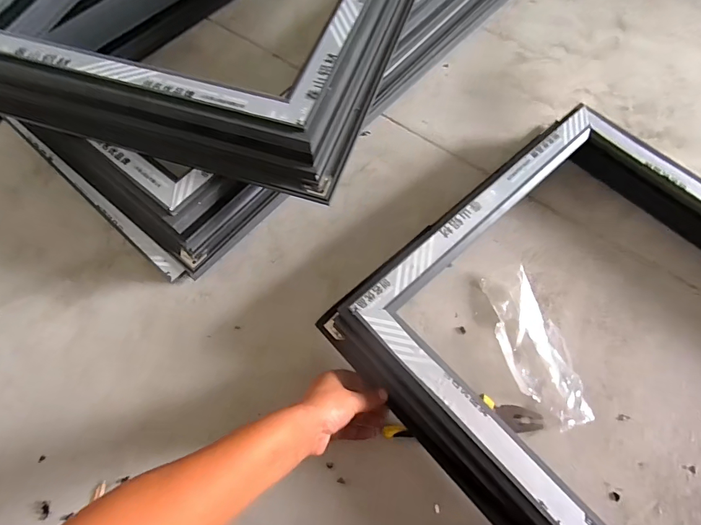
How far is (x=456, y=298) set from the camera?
0.561 metres

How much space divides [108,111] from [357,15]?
0.320m

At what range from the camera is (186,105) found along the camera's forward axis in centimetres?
43.2

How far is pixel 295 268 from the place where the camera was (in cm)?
58.6

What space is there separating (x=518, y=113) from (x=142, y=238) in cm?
63.8

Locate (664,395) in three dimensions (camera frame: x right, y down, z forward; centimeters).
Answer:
(40.6, 17.3, 50.5)

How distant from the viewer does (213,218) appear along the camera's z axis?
0.498 meters

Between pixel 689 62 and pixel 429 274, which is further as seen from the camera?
pixel 689 62

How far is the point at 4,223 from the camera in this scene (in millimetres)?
629

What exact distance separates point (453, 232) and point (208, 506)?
384 mm

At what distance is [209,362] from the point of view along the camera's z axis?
534 mm

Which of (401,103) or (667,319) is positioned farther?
(401,103)

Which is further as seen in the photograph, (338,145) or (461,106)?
(461,106)

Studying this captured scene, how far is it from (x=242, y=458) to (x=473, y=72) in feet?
2.442

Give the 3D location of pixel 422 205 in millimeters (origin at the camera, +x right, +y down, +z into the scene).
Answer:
(115, -91, 623)

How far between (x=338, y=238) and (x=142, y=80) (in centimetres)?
31.9

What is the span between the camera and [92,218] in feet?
2.040

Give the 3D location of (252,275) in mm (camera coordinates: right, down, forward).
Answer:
(-147, 20, 587)

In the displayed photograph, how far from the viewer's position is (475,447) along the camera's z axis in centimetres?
39.9

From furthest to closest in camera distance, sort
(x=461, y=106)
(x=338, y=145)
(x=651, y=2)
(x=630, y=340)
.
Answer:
1. (x=651, y=2)
2. (x=461, y=106)
3. (x=630, y=340)
4. (x=338, y=145)

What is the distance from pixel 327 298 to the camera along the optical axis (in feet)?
1.854

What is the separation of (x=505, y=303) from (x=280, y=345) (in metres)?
0.313

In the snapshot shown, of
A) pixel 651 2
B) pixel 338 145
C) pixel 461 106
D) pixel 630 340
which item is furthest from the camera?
pixel 651 2
